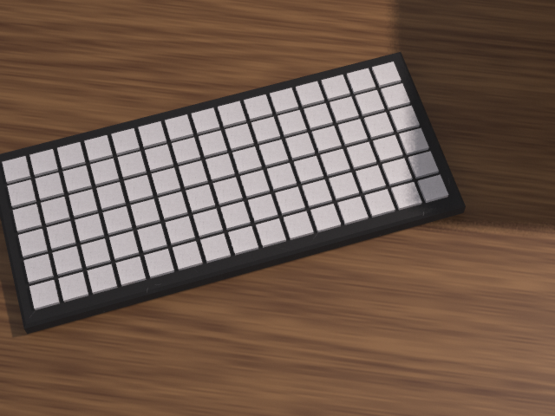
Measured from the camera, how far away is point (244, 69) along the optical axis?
31.64 inches

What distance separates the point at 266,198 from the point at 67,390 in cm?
18.0

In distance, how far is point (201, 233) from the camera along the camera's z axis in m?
0.727

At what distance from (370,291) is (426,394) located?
3.04 inches

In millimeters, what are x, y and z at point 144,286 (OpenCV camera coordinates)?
(-86, 51, 714)

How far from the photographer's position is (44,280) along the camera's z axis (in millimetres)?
716

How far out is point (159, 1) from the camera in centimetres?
83.0

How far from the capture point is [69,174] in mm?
746

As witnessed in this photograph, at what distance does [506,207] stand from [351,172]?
0.359ft

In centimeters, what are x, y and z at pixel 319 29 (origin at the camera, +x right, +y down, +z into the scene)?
(3.1, -13.2, 81.9)

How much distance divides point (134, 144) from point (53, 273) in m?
0.106

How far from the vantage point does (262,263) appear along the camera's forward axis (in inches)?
28.50

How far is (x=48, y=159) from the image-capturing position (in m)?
0.752

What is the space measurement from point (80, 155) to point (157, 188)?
0.059 metres

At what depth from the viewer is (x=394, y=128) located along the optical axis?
2.514ft

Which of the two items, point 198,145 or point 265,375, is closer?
point 265,375

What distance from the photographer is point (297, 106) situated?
2.528ft

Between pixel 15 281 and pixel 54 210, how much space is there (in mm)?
54

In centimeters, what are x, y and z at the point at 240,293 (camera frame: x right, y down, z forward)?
(-2.4, 5.6, 72.7)
